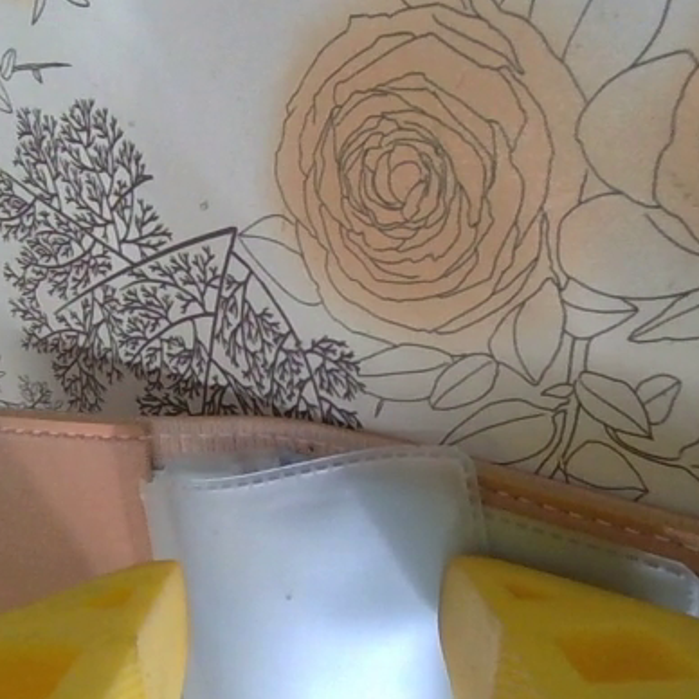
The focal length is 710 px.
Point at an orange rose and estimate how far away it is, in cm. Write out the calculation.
Pixel: (433, 166)
Edges: (426, 8), (436, 344)
Apparent span = sqrt((436 - 426)^2 + (344 - 8)^2) = 336 px
True span ≈ 3.9 cm
Distance = focal length * true span / apparent span = 710 * 3.9 / 336 = 8.2 cm
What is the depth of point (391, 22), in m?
0.080
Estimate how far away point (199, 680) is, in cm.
10.2
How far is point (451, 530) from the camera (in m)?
0.090
